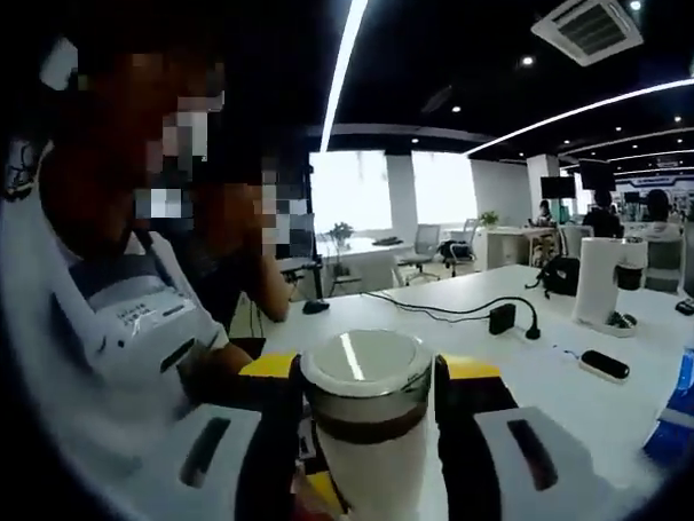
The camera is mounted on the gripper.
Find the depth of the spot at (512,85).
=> 217.2 centimeters
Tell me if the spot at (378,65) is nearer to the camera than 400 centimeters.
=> yes
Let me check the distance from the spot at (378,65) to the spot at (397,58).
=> 28.1 centimeters
